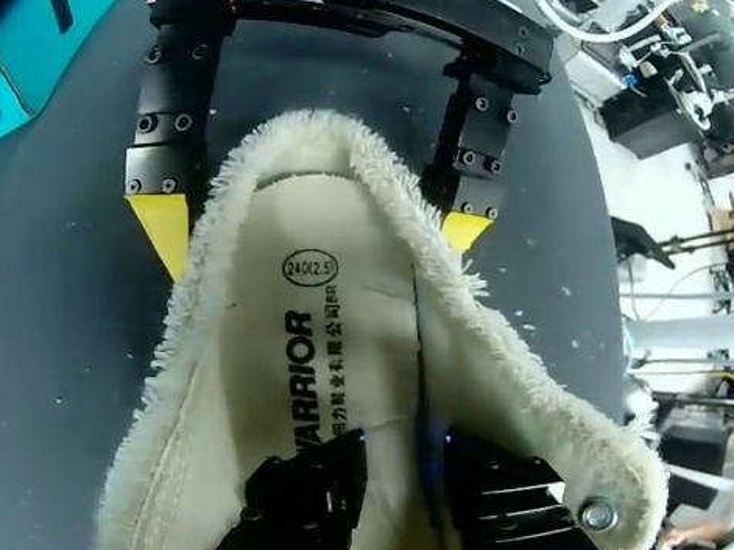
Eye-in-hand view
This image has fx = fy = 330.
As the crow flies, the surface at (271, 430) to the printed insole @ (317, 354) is 1.1 inches.
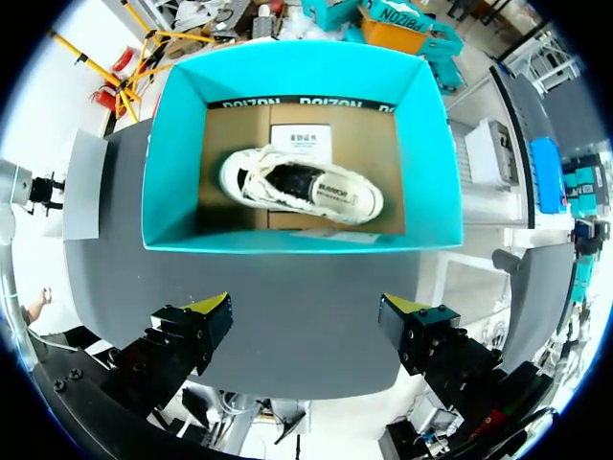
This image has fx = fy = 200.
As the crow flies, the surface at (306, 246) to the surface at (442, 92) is 62.3 inches.
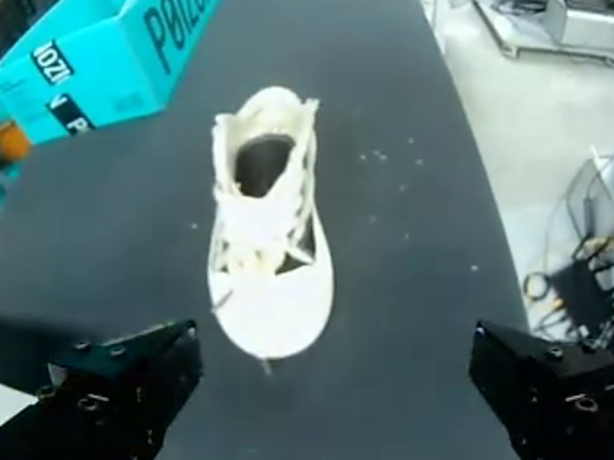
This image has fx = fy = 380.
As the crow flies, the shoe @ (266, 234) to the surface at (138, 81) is 12.9 inches.
